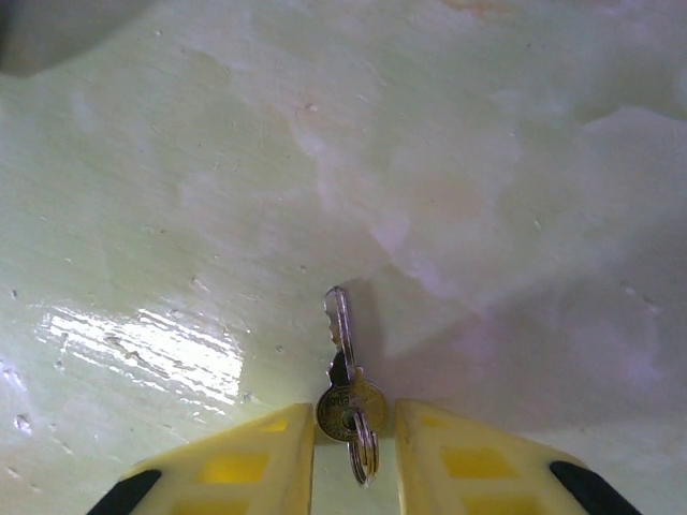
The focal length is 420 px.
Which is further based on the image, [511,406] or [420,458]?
[511,406]

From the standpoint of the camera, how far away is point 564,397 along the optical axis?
9.3 centimetres

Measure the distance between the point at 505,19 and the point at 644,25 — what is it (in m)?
0.028

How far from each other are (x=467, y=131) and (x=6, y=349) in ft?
0.375

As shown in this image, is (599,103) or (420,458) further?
(599,103)

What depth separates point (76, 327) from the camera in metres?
0.094

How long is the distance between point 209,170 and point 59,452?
0.075m

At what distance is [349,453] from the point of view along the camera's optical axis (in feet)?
0.310

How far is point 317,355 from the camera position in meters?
0.093

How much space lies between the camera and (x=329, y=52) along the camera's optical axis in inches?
3.43

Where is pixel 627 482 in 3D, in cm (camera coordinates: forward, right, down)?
(9.4, 6.4, 5.1)

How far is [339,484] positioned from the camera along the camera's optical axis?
9.6 centimetres

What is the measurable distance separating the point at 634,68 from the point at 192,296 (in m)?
0.106

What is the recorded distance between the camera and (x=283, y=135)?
8.9 centimetres

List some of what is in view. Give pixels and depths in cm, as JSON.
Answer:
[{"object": "key", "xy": [346, 386], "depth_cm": 9.2}]

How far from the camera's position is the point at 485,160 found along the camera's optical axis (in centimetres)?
8.8

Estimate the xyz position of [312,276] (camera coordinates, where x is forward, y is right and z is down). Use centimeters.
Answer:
(9.2, -0.7, 0.4)
